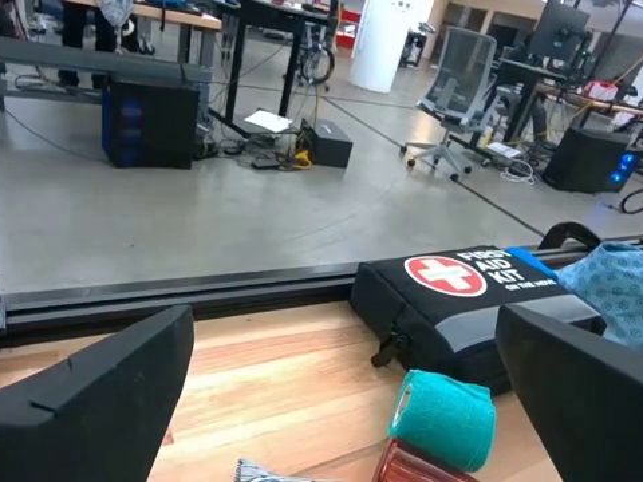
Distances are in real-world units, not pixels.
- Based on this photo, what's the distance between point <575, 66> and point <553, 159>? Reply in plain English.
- I get 0.86 m.
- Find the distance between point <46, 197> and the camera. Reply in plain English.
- About 2.04 m from the camera.
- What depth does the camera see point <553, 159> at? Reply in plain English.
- It's 4.30 m away.
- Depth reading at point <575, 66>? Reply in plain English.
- Close to 3.92 m.
